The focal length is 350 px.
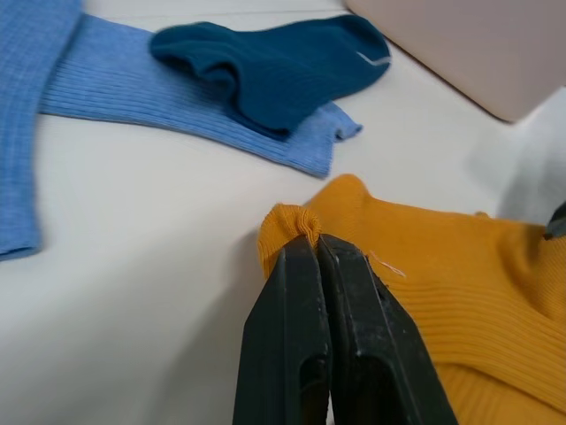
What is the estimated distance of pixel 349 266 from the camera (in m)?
0.08

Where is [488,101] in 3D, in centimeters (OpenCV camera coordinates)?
(18.0, -9.6, 30.4)

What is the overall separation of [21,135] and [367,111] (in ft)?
0.61

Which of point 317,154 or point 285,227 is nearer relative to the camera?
point 285,227

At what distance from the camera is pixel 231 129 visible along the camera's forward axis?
159mm

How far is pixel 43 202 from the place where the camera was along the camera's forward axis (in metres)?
0.11

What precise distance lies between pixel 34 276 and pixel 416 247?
0.14 m

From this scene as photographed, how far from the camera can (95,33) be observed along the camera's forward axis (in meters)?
0.17

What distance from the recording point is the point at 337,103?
220mm

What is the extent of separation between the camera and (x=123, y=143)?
0.14 meters

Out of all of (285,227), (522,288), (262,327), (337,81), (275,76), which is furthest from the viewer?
(337,81)

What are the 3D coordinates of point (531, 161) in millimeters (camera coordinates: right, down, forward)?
(200, -40, 280)

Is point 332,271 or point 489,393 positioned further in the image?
point 489,393

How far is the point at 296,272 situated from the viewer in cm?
7.2

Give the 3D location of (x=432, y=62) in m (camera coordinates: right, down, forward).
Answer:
(0.138, -0.137, 0.319)

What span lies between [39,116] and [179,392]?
4.41 inches

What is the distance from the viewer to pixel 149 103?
5.87 inches

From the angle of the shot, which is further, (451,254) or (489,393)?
(451,254)

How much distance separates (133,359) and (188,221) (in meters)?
0.05

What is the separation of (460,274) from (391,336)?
104 millimetres

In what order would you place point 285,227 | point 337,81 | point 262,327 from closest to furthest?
point 262,327 < point 285,227 < point 337,81

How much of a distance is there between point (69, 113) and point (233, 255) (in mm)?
85

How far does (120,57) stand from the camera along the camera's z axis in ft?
0.54
